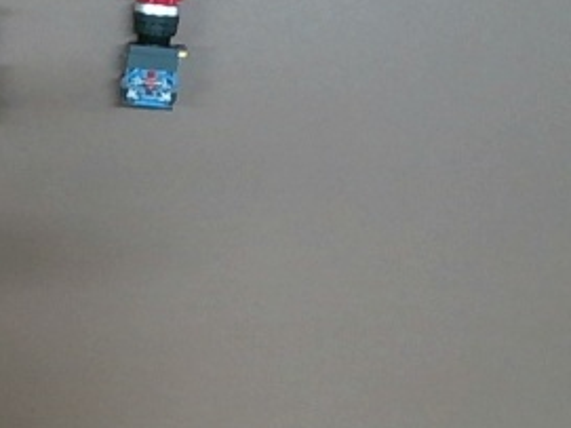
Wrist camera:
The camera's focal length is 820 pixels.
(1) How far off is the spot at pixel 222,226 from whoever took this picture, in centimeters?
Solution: 58 cm
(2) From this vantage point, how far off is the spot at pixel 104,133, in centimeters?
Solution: 54 cm
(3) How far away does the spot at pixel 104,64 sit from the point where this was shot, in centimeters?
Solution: 53 cm
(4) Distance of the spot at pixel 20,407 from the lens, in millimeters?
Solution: 581 mm
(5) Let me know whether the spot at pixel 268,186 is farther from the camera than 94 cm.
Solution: no
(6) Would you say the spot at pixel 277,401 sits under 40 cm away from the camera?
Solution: no
